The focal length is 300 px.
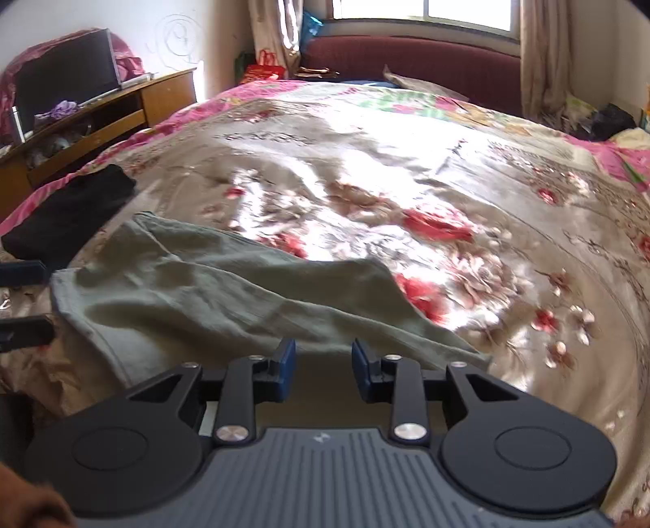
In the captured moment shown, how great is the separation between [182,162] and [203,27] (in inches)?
81.45

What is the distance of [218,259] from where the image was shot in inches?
10.56

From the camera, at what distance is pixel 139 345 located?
18.5 centimetres

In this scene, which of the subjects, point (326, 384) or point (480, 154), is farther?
point (480, 154)

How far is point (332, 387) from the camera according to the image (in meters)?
0.171

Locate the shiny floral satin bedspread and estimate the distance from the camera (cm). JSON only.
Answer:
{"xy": [406, 171], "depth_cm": 45.9}

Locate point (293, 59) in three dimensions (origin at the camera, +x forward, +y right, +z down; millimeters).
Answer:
(1859, -201, -1593)

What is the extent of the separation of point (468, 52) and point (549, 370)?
6.874ft

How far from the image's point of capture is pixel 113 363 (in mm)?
166

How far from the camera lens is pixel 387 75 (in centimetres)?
165.4

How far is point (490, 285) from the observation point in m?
0.276

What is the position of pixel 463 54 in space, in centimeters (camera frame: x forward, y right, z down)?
(143.4, 94.0, -142.7)

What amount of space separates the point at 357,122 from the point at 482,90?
1535mm

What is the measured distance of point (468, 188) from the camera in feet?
1.375

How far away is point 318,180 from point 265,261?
22.6cm

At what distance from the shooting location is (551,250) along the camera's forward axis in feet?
1.019

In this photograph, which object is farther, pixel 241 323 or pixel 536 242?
pixel 536 242

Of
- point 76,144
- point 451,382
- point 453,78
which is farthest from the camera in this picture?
point 453,78
